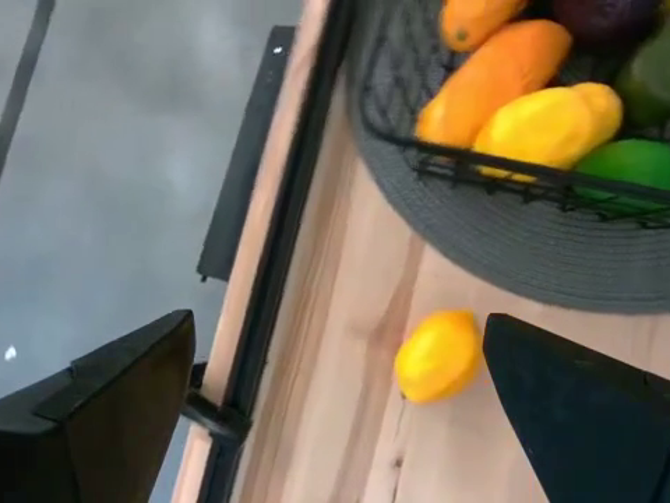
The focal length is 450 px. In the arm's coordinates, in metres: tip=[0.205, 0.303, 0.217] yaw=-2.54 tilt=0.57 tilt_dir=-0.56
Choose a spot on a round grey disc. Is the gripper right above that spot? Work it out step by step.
Round grey disc: pixel (579, 263)
Spot straight below the gripper: (402, 332)
Error right in the image ≈ 0.122 m
Error up in the image ≈ 0.047 m
Image right, in the arm's axes = (cos(yaw), sin(yaw)) = (cos(-2.54), sin(-2.54)) = (-0.824, -0.566)
Image up, in the arm's axes = (-sin(yaw), cos(yaw)) = (0.566, -0.824)
Move = error right × image right + error up × image up = 0.122 × (-0.824, -0.566) + 0.047 × (0.566, -0.824) = (-0.074, -0.108) m
Goal = tip + move = (0.205, 0.303) + (-0.074, -0.108) = (0.131, 0.195) m
Distance to move = √((-0.074)² + (-0.108)²) = 0.131 m
Lined up (within 0.02 m)? 0.131 ≥ 0.02, so no
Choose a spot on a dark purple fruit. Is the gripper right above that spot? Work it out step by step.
Dark purple fruit: pixel (607, 23)
Spot straight below the gripper: (402, 332)
Error right in the image ≈ 0.133 m
Error up in the image ≈ 0.187 m
Image right, in the arm's axes = (cos(yaw), sin(yaw)) = (cos(-2.54), sin(-2.54)) = (-0.824, -0.566)
Image up, in the arm's axes = (-sin(yaw), cos(yaw)) = (0.566, -0.824)
Move = error right × image right + error up × image up = 0.133 × (-0.824, -0.566) + 0.187 × (0.566, -0.824) = (-0.004, -0.229) m
Goal = tip + move = (0.205, 0.303) + (-0.004, -0.229) = (0.201, 0.074) m
Distance to move = √((-0.004)² + (-0.229)²) = 0.229 m
Lined up (within 0.02 m)? 0.229 ≥ 0.02, so no
